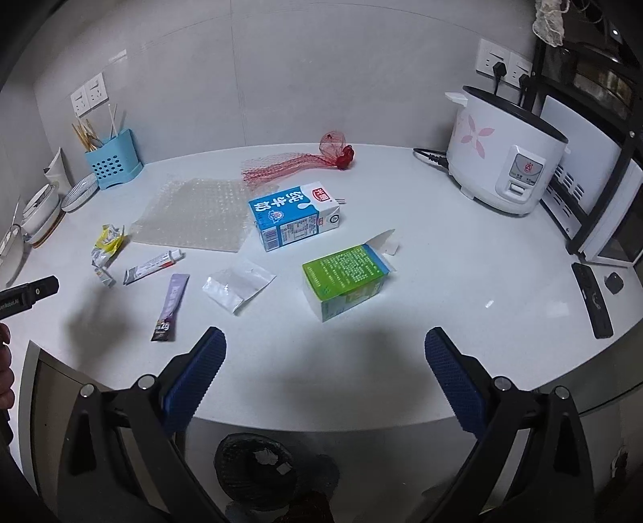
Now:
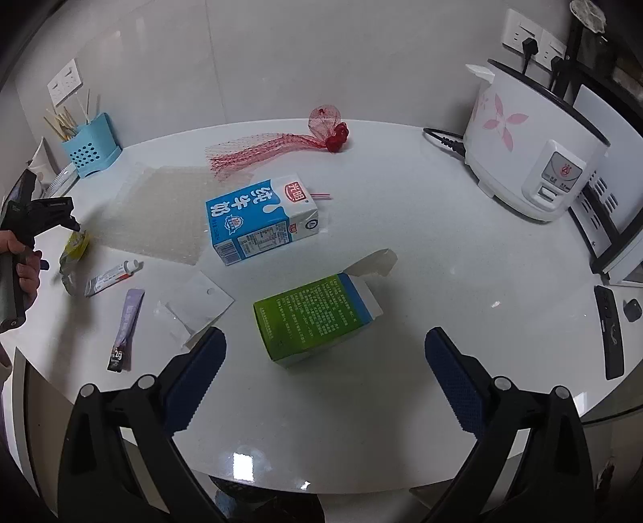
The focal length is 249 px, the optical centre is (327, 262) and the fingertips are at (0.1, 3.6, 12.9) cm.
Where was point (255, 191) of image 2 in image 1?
[289, 194]
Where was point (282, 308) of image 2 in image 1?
[325, 266]
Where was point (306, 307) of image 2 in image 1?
[342, 265]
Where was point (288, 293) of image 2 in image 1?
[327, 257]
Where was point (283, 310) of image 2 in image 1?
[325, 268]
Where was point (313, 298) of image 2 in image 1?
[346, 259]
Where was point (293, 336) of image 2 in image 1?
[335, 283]
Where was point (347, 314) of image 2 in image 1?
[372, 268]
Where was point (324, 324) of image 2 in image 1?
[357, 275]
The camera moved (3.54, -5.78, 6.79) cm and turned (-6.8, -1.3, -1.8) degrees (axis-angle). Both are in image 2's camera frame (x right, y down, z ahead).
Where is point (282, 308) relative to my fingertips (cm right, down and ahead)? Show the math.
Match in image 1: (325, 266)
Lens distortion: small
With the camera's turn undone = (325, 266) rotated by (6.8, 1.3, 1.8) degrees = (331, 236)
Disparity in y = 236 - 308 = -72 px
Pixels from centre = 236 - 262 = -26 px
Depth = (focal length * move down - pixels from centre * move ahead) / disparity = (249 * (-5.78) - (-26) * 6.79) / (-72) = (-1439.22 - (-176.54)) / (-72) = -1262.68 / (-72) = 17.5 cm
Right of the camera ≈ -3.3 cm
Down from the camera ≈ 3.3 cm
From the fingertips = (right, down, depth) - fingertips = (-3.3, 3.3, 17.5) - (0.1, 3.6, 12.9) = (-3.4, -0.3, 4.6) cm
Between the fingers? no
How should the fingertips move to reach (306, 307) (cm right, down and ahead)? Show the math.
Match in image 1: (342, 265)
Lens distortion: small
With the camera's turn undone = (342, 265) rotated by (6.8, 1.3, 1.8) degrees = (348, 236)
Disparity in y = 236 - 307 = -71 px
Pixels from centre = 236 - 262 = -26 px
Depth = (focal length * move down - pixels from centre * move ahead) / disparity = (249 * (-5.78) - (-26) * 6.79) / (-71) = (-1439.22 - (-176.54)) / (-71) = -1262.68 / (-71) = 17.8 cm
Right of the camera = (x - centre x) * depth / focal length = (306 - 327) * 17.8 / 249 = -1.5 cm
Down from the camera = (y - centre y) * depth / focal length = (307 - 262) * 17.8 / 249 = 3.2 cm
From the fingertips = (right, down, depth) - fingertips = (-1.5, 3.2, 17.8) - (0.1, 3.6, 12.9) = (-1.6, -0.4, 4.9) cm
Between the fingers? no
